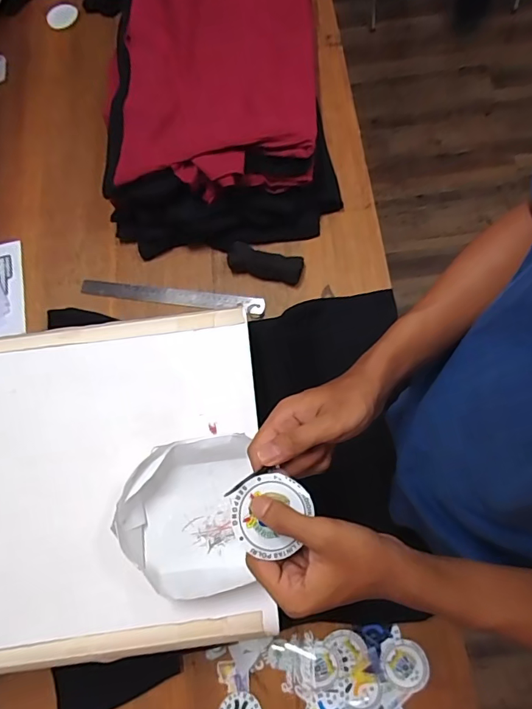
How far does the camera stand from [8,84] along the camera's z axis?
3.432ft

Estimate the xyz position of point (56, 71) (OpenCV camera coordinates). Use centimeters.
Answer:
(-42.0, -57.3, 104.3)

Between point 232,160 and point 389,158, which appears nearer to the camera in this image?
point 232,160

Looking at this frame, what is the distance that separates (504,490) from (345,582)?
14.6 centimetres

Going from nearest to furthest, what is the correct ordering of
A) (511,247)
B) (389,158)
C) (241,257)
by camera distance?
(511,247) → (241,257) → (389,158)

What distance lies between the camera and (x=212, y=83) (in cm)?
90.8

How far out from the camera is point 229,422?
563 millimetres

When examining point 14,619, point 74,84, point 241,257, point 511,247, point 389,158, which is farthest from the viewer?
point 389,158

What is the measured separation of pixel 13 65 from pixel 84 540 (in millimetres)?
1005

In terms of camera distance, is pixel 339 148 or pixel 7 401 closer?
pixel 7 401

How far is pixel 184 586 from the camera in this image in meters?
0.50

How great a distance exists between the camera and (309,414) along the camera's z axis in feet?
1.24

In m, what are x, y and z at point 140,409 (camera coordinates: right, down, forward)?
(-0.154, 0.074, 0.588)

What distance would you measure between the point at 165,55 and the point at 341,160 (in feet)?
1.21

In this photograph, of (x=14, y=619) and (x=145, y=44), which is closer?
(x=14, y=619)

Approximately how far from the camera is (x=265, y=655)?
61.2cm

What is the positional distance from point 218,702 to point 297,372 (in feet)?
1.56

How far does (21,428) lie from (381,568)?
18.78 inches

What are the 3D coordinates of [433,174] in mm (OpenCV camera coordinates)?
(656, -680, 1769)

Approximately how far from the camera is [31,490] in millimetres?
558

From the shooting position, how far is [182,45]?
35.70 inches

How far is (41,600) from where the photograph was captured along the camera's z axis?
513mm

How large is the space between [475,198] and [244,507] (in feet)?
5.74
